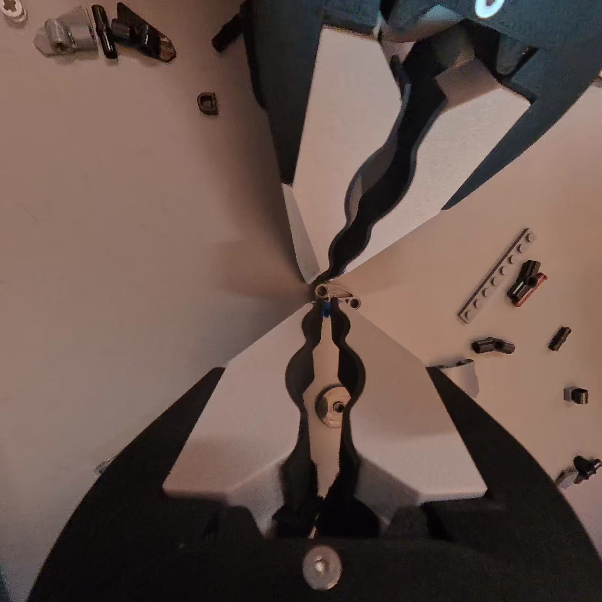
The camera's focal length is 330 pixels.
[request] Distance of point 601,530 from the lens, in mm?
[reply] Roughly 212 mm.
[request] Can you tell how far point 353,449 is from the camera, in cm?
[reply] Maybe 6.8 cm.
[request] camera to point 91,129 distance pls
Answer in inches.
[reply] 6.2 in or so.
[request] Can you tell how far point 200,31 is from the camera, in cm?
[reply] It's roughly 16.1 cm from the lens.
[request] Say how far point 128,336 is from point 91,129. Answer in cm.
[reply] Approximately 8.9 cm.
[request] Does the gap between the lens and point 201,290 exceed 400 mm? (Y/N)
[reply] N
